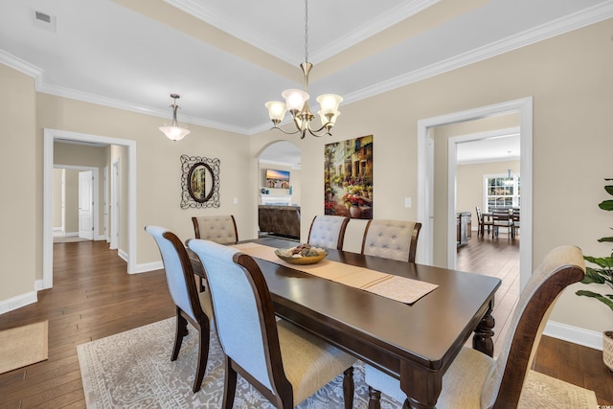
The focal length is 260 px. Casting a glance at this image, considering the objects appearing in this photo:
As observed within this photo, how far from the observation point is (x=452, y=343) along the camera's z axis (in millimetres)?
869

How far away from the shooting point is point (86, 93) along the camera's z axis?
3.69m

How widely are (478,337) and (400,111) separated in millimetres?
2567

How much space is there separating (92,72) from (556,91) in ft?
15.5

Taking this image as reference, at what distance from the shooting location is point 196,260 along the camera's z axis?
1.93 metres

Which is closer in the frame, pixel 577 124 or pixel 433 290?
pixel 433 290

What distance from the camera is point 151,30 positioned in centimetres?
228

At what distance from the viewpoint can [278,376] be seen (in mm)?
1027

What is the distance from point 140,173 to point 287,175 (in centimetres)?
732

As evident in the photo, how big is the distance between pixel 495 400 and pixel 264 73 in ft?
10.7

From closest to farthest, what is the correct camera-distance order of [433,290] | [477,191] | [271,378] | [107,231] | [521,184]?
[271,378], [433,290], [521,184], [107,231], [477,191]

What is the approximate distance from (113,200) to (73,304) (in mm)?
3846

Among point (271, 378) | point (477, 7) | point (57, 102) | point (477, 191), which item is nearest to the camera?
point (271, 378)

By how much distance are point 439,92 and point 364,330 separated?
287 centimetres

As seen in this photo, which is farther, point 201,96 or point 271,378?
point 201,96

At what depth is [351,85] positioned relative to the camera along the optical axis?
334 cm

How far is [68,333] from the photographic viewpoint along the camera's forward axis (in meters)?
2.36

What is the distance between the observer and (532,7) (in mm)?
2010

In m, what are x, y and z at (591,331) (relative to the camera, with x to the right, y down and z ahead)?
(2.29, 1.02, 2.11)

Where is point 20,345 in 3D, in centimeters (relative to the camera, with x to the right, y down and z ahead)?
(-233, 115, 214)

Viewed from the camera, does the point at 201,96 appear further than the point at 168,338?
Yes

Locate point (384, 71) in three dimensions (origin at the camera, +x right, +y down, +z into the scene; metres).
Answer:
(0.89, -1.51, 2.99)

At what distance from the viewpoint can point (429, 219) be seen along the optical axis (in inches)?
122
